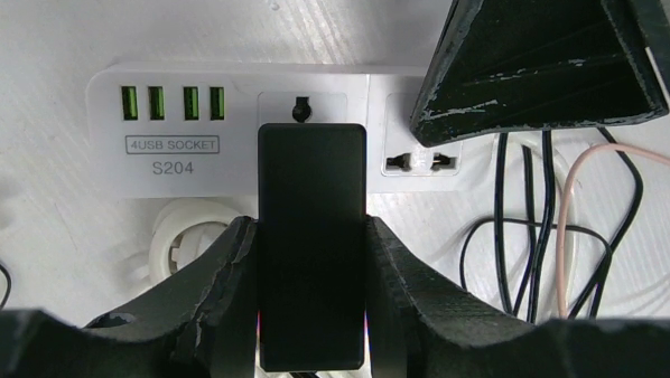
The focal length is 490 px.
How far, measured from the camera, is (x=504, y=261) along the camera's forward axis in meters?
0.26

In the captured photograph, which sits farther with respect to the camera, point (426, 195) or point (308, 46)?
point (426, 195)

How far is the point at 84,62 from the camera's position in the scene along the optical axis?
0.19m

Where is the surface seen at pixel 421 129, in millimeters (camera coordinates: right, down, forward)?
(37, -25, 202)

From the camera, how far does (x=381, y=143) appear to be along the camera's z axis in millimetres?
221

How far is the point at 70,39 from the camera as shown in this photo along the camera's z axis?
18.3 cm

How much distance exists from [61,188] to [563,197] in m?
0.24

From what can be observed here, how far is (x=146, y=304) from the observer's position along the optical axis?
8.1cm

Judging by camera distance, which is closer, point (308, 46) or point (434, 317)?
point (434, 317)

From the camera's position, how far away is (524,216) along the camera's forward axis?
0.851 ft

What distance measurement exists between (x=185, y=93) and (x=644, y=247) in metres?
0.27

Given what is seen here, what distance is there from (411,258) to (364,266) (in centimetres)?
3.6

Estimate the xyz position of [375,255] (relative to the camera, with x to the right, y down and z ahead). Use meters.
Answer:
(0.010, 0.016, 0.121)

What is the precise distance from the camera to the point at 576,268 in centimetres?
27.8

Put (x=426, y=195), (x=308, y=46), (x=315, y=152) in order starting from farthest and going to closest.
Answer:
(x=426, y=195), (x=308, y=46), (x=315, y=152)

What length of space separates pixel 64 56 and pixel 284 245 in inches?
4.71

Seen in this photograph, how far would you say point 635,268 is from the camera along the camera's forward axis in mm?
289

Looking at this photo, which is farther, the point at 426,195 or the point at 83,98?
the point at 426,195

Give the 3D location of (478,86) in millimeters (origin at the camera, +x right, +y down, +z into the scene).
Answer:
(53, -38, 176)

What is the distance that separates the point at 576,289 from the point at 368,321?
0.18 meters

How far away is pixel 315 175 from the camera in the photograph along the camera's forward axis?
0.452 feet

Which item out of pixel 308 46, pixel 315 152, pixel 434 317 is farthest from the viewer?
pixel 308 46

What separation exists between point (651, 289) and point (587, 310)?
47 millimetres
